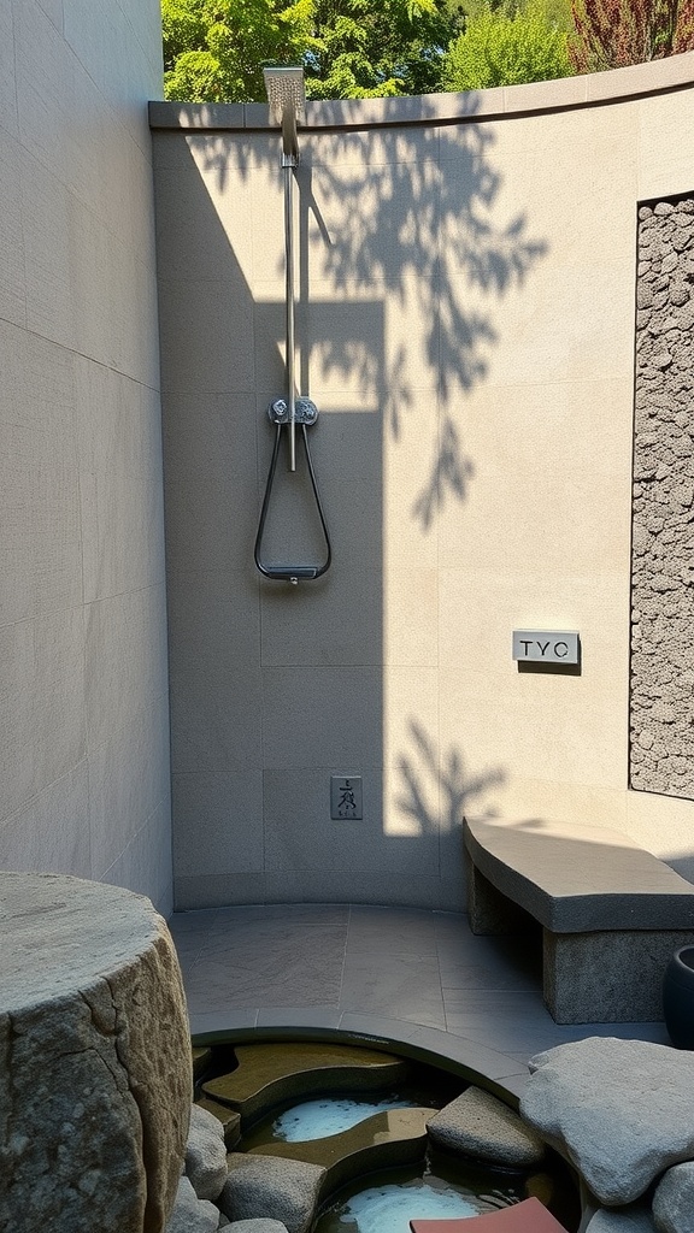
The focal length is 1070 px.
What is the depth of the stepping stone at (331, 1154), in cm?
224.4
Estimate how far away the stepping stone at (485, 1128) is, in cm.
224.4
